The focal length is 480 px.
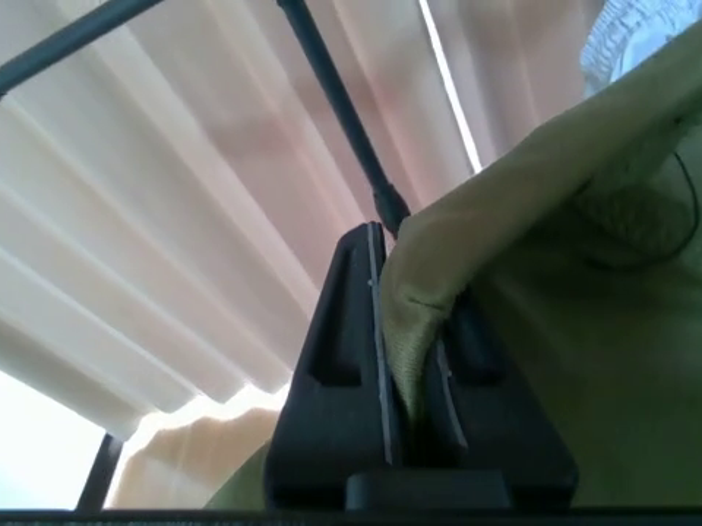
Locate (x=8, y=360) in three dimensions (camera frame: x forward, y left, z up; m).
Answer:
(1.325, 0.959, -0.273)

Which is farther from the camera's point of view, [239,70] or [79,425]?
[79,425]

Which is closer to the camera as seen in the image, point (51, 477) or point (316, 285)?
point (316, 285)

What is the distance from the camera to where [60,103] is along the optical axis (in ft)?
2.739

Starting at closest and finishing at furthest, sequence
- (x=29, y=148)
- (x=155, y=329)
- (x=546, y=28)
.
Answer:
1. (x=546, y=28)
2. (x=29, y=148)
3. (x=155, y=329)

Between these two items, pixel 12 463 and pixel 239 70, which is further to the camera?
pixel 12 463

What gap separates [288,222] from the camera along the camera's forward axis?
0.969 metres

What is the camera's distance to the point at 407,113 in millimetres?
797

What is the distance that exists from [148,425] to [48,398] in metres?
0.325

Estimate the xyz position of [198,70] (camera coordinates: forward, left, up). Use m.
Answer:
(0.763, 0.245, 0.310)

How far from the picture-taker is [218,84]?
0.774m

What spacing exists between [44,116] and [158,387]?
0.910 m

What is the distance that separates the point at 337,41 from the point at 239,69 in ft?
0.531

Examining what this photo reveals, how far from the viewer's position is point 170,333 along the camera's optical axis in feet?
4.160

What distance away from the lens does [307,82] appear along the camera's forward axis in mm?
760

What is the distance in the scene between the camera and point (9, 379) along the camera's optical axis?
1.340 meters

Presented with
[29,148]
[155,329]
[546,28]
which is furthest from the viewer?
[155,329]

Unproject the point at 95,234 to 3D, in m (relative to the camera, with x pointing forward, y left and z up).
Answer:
(1.028, 0.552, 0.062)

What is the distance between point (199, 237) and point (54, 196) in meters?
0.299

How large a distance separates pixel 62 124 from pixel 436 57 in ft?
2.206

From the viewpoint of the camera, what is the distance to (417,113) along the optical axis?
0.796m

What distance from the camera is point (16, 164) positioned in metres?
0.921

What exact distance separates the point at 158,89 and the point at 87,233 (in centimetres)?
41.0
